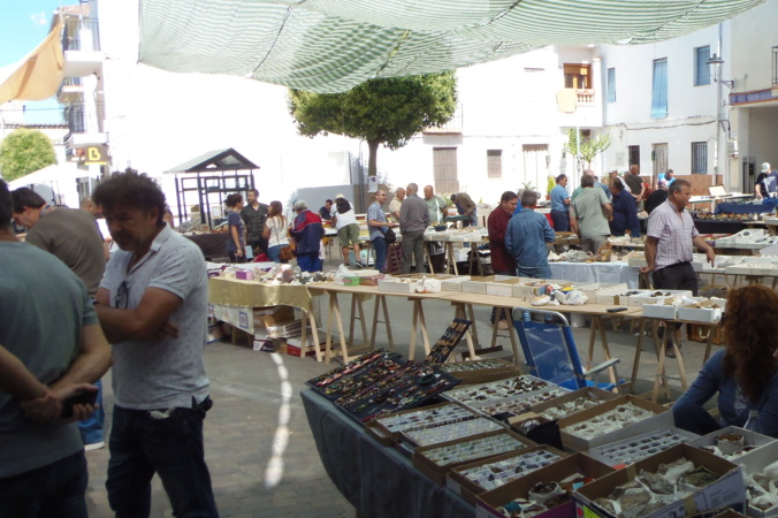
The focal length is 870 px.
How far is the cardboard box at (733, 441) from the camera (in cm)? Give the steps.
Edges: (691, 443), (775, 440)
True span: about 28.9 cm
Apparent span = sqrt((775 - 691)^2 + (443 - 440)^2) = 84 px
Depth = focal length * true span / apparent span = 870 * 28.9 / 84 = 299.3 cm
